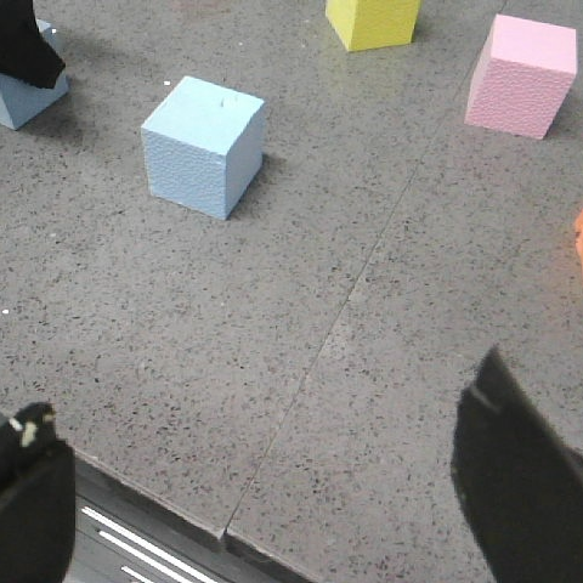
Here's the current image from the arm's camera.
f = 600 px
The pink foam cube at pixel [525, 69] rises 5.9 cm from the table.
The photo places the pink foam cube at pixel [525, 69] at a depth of 42.8 cm.
